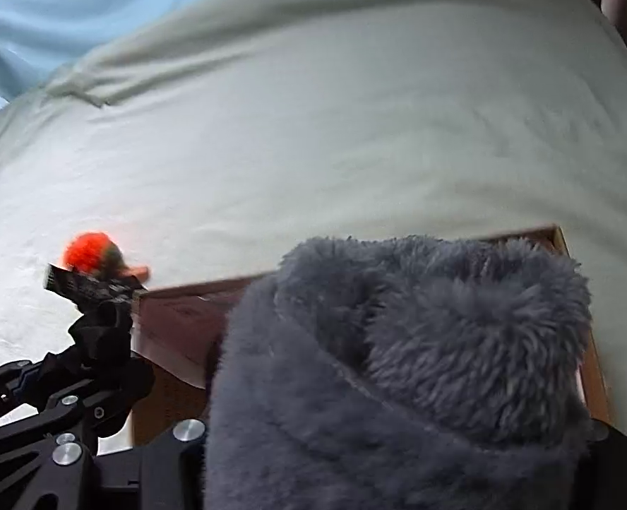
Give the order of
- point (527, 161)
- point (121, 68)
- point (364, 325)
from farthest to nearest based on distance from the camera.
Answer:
point (121, 68) → point (527, 161) → point (364, 325)

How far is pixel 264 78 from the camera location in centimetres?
51.7

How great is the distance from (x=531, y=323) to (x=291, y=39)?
0.550 meters

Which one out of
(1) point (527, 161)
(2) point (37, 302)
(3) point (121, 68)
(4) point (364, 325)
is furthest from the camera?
(3) point (121, 68)

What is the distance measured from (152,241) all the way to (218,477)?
44.1 centimetres

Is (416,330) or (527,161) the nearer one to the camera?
(416,330)

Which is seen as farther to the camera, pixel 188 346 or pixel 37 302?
pixel 37 302

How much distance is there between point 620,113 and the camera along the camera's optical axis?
0.332 meters

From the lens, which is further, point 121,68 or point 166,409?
point 121,68

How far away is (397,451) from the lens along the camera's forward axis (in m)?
0.069

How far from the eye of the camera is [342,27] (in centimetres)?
50.6

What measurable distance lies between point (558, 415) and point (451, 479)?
0.023m

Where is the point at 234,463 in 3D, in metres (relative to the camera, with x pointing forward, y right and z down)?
(0.076, -0.016, 0.040)

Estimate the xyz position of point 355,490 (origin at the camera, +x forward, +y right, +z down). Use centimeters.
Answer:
(6.8, 0.6, 4.1)

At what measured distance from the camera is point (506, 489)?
0.207 ft

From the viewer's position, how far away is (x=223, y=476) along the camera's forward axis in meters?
0.075

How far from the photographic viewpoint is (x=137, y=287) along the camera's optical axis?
0.443 meters

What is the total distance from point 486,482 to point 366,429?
0.024m

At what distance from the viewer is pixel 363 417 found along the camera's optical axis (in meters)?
0.073

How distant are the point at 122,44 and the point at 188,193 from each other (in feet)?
1.197

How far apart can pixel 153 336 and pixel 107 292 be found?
130 millimetres

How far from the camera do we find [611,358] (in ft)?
0.875

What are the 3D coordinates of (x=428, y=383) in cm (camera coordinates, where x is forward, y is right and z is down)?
(7.3, 2.0, 2.3)
